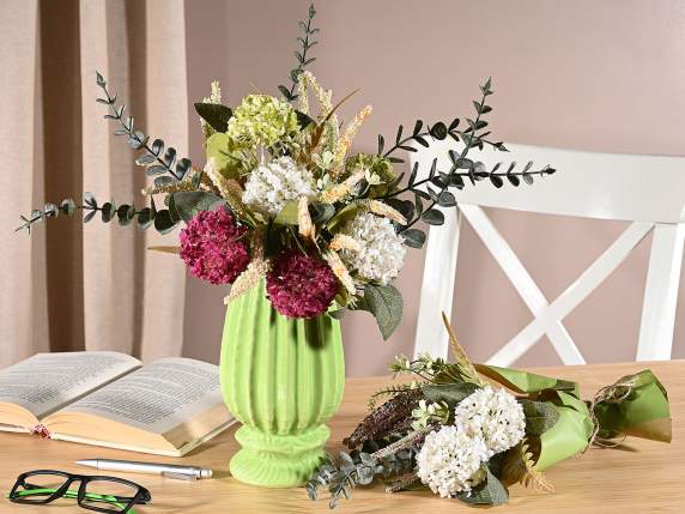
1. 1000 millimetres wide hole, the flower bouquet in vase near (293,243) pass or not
Yes
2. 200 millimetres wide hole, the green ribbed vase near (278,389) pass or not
Yes
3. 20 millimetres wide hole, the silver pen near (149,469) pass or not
Yes
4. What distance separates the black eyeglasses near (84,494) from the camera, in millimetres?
Looking through the camera, the black eyeglasses near (84,494) is about 1689 millimetres away.
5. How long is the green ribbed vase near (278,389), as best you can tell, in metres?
The length of the green ribbed vase near (278,389) is about 0.203 metres.
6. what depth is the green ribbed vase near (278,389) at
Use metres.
The depth of the green ribbed vase near (278,389) is 1.679 metres.
